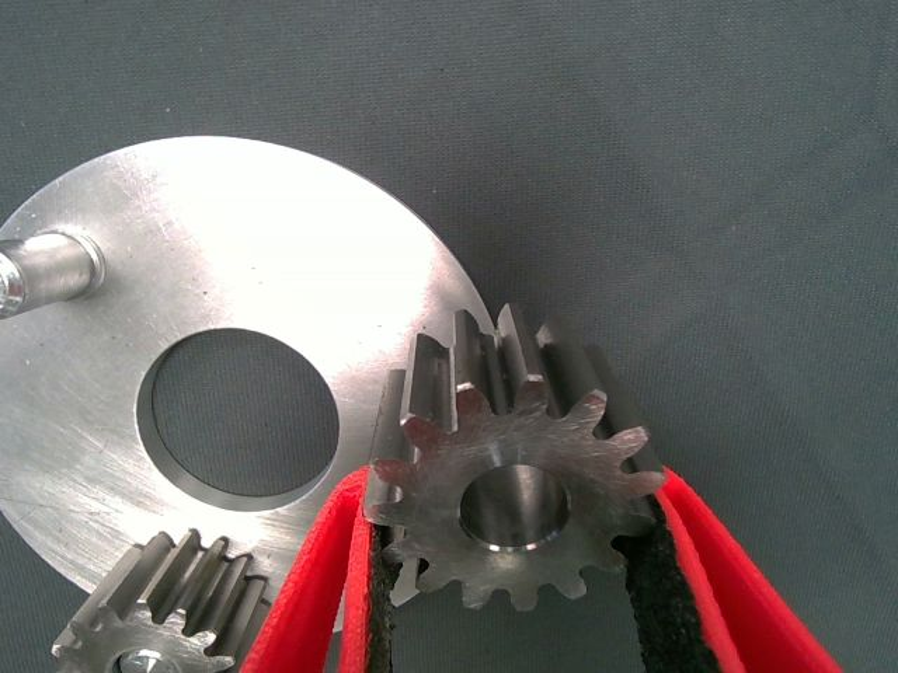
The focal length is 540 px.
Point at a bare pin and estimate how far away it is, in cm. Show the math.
Pixel: (49, 267)
Edges: (41, 233), (54, 302)
Size in the image = √((54 − 41)² + (302 − 233)²) = 70 px
Actual size ≈ 1.4 cm
Depth = focal length × actual size / size in the image = 540 × 1.4 / 70 = 10.8 cm
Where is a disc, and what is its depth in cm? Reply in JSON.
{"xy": [211, 253], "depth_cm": 12.1}
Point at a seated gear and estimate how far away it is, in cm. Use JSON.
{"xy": [162, 619], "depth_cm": 12.1}
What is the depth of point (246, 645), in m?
0.130
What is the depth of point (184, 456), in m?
0.143
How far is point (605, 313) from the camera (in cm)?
13.7
